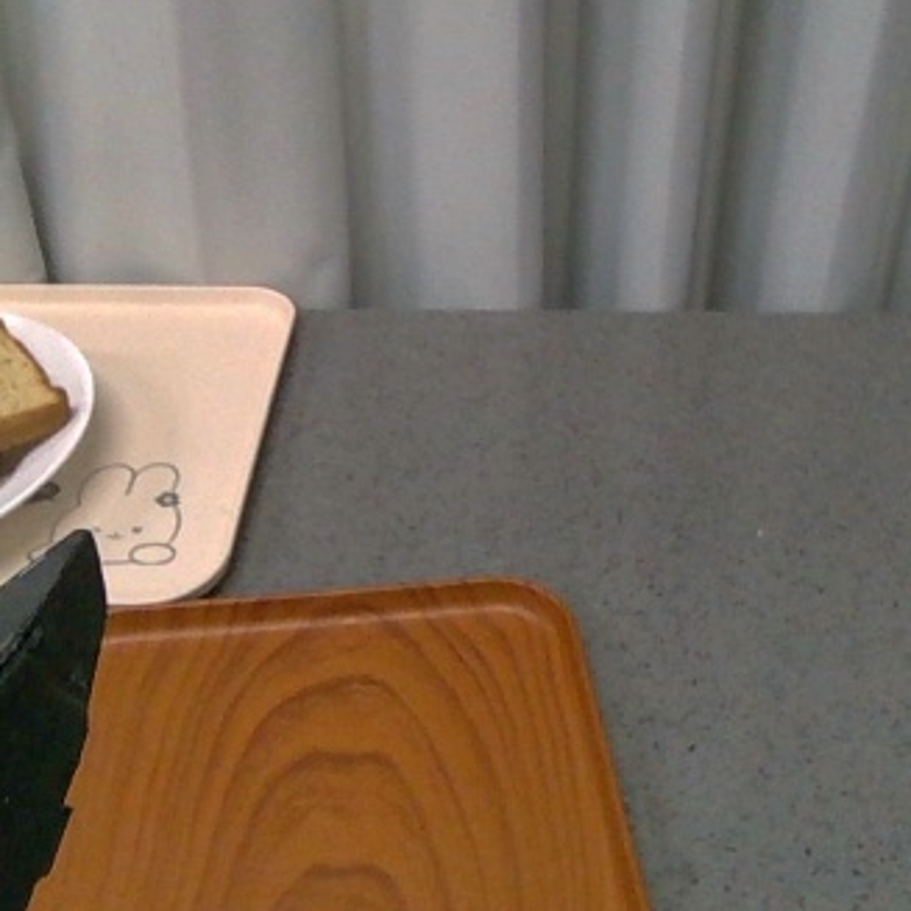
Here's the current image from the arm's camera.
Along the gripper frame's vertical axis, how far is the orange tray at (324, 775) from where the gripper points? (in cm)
down by 28.1 cm
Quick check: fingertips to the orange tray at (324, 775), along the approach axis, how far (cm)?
18.9 cm
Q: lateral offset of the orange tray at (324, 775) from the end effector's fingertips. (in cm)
left by 5.4 cm
